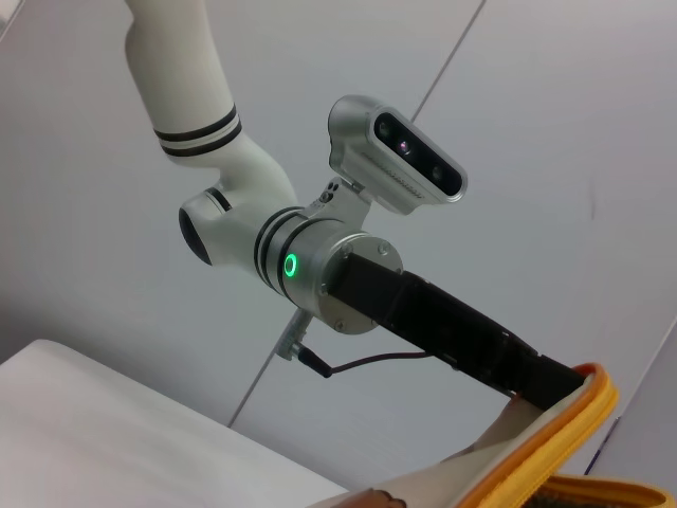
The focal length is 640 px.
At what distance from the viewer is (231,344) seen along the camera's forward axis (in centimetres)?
74.3

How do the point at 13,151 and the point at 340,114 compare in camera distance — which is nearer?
the point at 340,114

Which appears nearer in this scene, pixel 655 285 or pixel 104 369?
pixel 104 369

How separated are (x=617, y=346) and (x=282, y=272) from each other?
0.61m

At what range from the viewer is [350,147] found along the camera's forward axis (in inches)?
14.77

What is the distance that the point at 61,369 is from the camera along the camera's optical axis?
1.995ft

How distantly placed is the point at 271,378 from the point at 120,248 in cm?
22.7

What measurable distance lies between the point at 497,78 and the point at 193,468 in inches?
21.47

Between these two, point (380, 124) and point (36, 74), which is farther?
point (36, 74)

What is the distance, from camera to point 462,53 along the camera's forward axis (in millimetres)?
757

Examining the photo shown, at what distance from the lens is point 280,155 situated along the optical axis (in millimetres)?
729

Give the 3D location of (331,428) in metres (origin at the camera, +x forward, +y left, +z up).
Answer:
(0.775, 0.017, -0.208)

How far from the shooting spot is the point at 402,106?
0.75 meters

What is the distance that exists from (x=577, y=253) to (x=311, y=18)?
1.405 ft

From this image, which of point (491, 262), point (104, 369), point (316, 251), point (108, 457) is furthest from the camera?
point (491, 262)

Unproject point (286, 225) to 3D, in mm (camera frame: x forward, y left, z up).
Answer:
(386, 36, 18)

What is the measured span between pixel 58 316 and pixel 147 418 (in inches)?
6.93

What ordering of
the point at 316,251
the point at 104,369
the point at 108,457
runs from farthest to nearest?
the point at 104,369 > the point at 108,457 > the point at 316,251

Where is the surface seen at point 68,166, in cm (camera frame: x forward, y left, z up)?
(69.2, 29.7, 9.5)

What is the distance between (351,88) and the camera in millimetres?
736

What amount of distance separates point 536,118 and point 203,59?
1.635ft

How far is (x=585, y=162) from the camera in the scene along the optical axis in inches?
31.36

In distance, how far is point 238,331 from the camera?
29.25 inches
